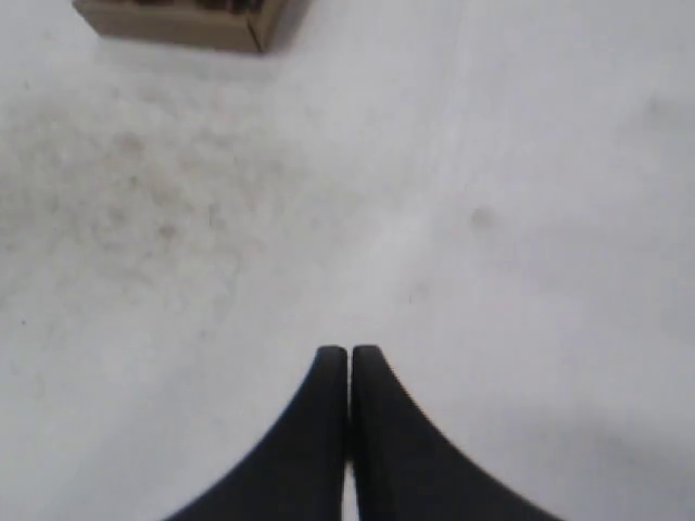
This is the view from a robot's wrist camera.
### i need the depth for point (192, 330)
About 13.2 inches from the camera.

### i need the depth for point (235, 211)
About 14.5 inches from the camera.

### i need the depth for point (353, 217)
About 14.0 inches from the camera.

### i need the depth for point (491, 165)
About 14.2 inches from the camera.

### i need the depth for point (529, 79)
About 15.2 inches from the camera.

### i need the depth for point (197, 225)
About 14.4 inches from the camera.

